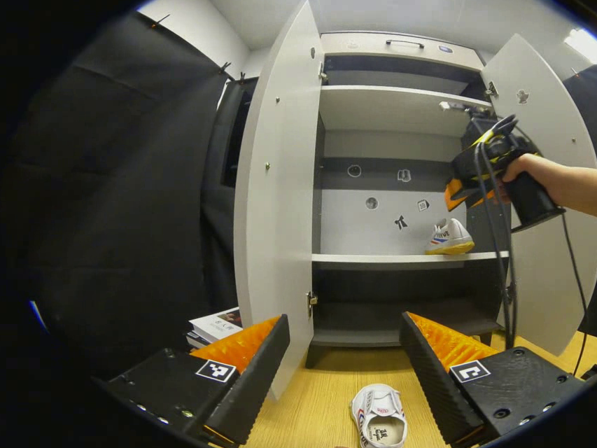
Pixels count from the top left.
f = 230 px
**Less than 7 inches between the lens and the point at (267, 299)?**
No

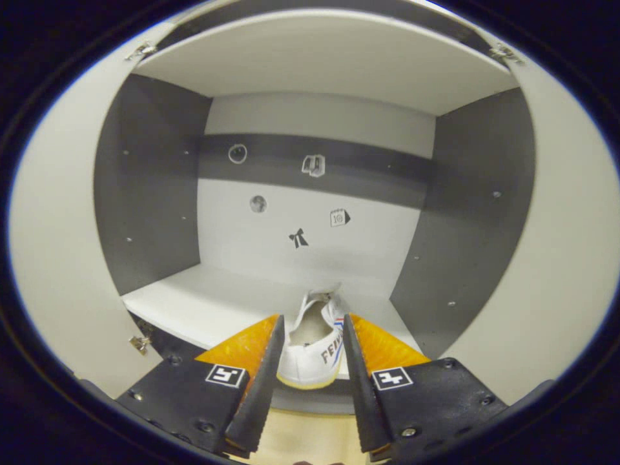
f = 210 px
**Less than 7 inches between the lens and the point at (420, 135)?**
No

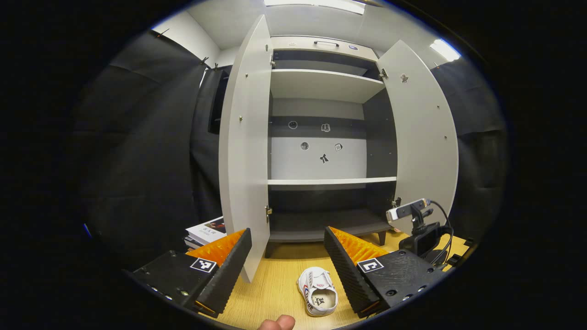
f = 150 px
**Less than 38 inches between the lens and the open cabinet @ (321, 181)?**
Yes

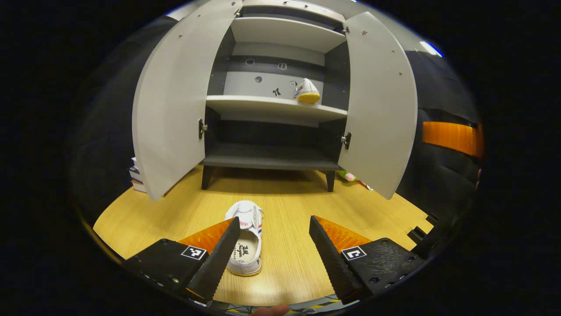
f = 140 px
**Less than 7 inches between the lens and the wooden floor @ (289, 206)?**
No

